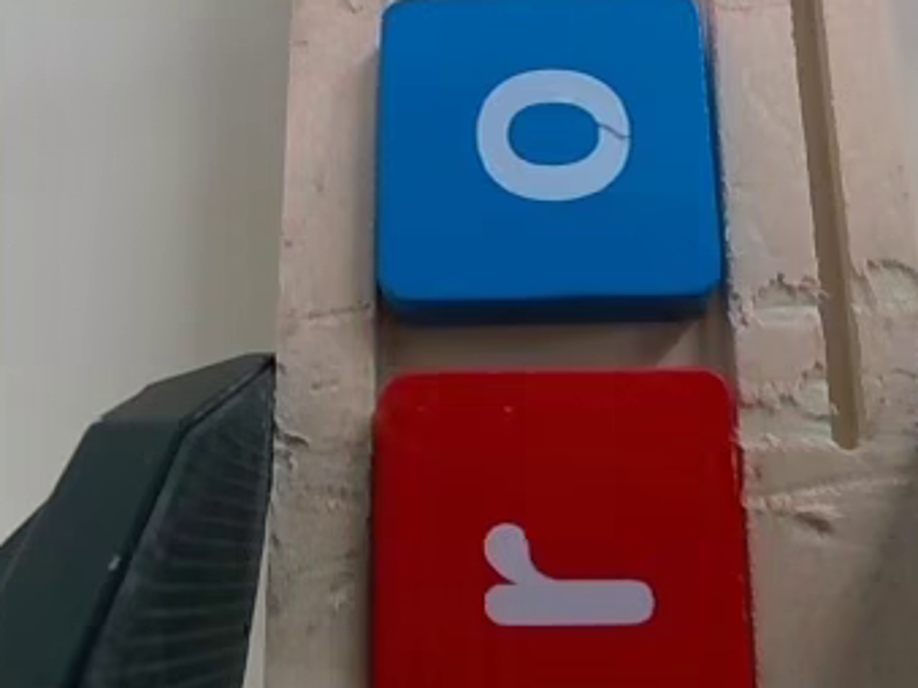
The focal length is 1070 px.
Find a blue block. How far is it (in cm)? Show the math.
Pixel: (545, 166)
Endpoints: (378, 160), (713, 154)
Apparent span = √((713 - 378)² + (160 - 154)²) = 335 px
True span ≈ 3.2 cm
Distance from the camera = focal length · true span / apparent span = 1070 · 3.2 / 335 = 10.2 cm
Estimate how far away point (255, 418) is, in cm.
9.3
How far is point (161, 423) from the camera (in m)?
0.077
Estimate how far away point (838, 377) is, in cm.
9.8
